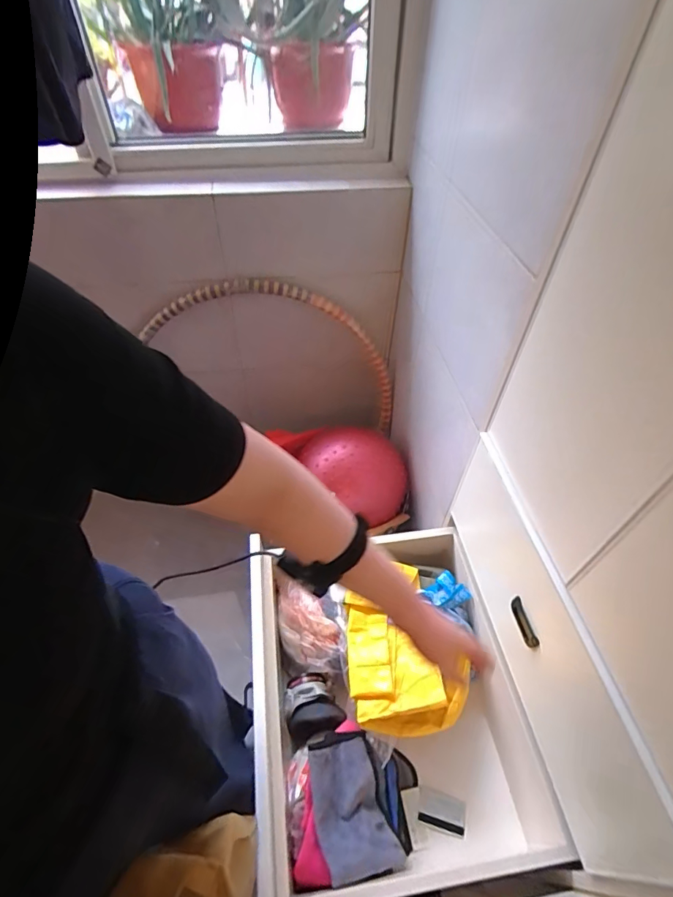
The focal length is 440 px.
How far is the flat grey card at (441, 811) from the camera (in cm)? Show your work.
Edges: (418, 802), (465, 820)
Physical span ≈ 9.6 cm
Span in pixels = √((465 - 418)² + (820 - 802)²) = 50 px
Distance = focal length · physical span / span in pixels = 440 · 9.6 / 50 = 84.5 cm
